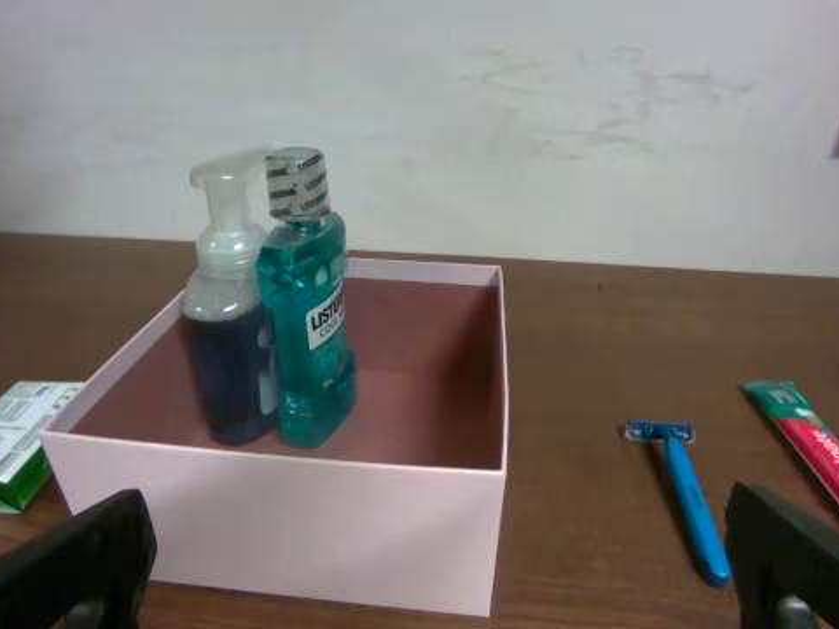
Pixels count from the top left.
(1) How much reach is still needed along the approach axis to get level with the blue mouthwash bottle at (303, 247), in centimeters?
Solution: 21.4 cm
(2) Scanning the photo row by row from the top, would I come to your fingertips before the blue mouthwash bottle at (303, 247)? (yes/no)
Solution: no
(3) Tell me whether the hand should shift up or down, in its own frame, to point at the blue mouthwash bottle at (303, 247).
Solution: down
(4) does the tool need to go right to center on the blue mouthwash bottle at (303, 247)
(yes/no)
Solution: no
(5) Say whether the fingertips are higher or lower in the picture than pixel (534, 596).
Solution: higher
